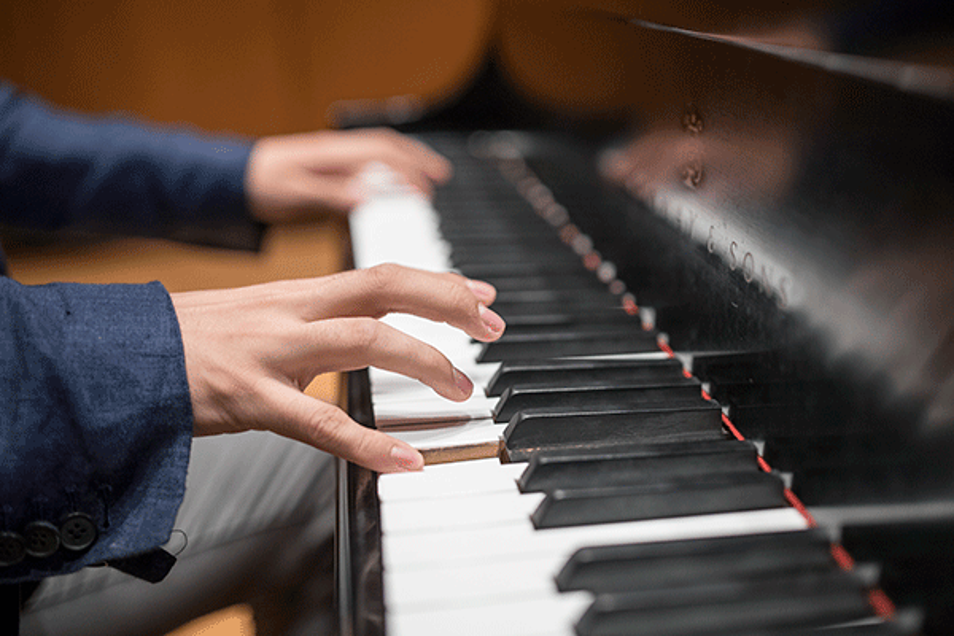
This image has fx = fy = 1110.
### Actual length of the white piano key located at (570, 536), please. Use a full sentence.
Judging from the image, the white piano key located at (570, 536) is about 14.8 centimetres long.

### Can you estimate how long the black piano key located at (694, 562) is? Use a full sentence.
Measured along its longest side, the black piano key located at (694, 562) is about 9.1 centimetres.

